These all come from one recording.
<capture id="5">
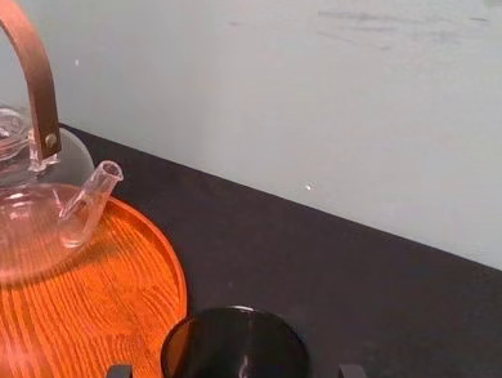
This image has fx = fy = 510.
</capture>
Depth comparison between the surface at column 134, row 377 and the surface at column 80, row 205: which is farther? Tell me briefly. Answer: the surface at column 80, row 205
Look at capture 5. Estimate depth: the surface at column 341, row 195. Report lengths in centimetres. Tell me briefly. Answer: Somewhere near 45.0 centimetres.
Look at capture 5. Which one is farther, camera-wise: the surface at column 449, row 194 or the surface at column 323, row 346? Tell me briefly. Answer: The surface at column 449, row 194 is the more distant one.
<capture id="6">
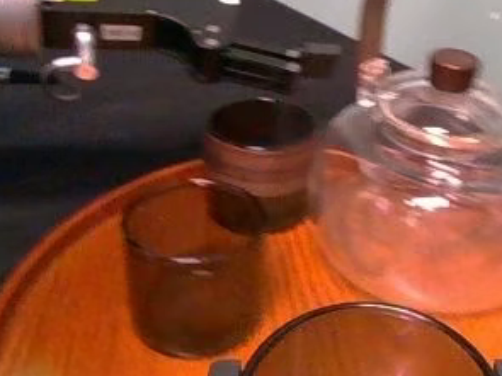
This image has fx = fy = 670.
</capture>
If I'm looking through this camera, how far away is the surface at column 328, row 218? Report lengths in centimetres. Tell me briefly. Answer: The depth is 35.4 centimetres.
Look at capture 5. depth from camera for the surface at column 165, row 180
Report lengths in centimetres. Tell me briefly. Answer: Around 49.4 centimetres.
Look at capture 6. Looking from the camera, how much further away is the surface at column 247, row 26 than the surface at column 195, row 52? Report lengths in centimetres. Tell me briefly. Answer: 39.5 centimetres behind.
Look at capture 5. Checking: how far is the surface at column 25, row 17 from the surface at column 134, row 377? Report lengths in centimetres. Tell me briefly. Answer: It's about 21.1 centimetres.
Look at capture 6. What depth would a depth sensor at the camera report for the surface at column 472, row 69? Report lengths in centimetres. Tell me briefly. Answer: It's 32.1 centimetres away.
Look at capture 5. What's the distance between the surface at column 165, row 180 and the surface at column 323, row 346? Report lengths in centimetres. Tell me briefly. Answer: Roughly 25.1 centimetres.
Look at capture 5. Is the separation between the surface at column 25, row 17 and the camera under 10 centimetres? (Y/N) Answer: N
